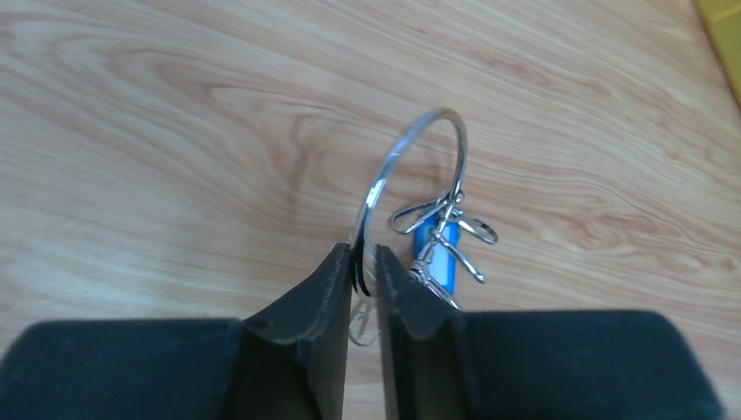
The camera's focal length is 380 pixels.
Aligning the TCP with the blue tag near x=440, y=267 requires a shift to the right.
Along where the gripper points, the separation between its tips and the blue tag near x=440, y=267 is 1.3 cm.
